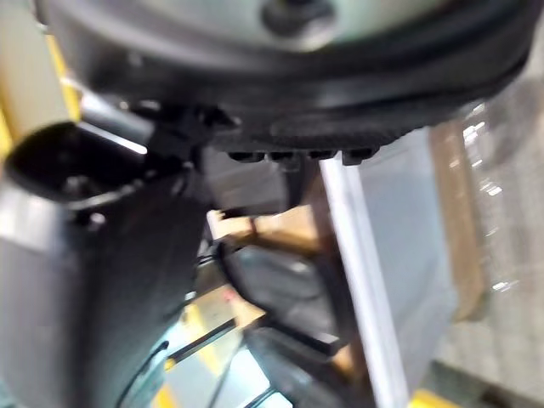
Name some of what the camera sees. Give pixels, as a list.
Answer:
- dark housing (280,293)

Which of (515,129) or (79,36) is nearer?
(79,36)

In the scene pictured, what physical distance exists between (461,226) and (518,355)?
0.436m

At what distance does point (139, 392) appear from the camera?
7.4 centimetres

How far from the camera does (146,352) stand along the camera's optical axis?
71mm

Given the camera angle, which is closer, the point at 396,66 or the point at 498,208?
the point at 396,66

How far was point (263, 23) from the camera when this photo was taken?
0.042m

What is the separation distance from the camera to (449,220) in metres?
0.565

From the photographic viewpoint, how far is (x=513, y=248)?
2.108 feet

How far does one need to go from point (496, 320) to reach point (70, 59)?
3.304 feet

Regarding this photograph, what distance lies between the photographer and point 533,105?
21.06 inches

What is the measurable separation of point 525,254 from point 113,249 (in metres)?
0.870

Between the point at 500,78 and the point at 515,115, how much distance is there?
72.9 centimetres

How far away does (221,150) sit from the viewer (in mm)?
72

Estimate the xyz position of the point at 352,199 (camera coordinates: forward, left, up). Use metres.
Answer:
(0.293, -0.085, 0.011)

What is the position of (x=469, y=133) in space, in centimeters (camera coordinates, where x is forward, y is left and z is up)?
(64.0, -48.0, 18.8)

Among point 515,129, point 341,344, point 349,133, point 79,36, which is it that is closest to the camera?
point 79,36

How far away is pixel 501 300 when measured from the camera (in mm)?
700
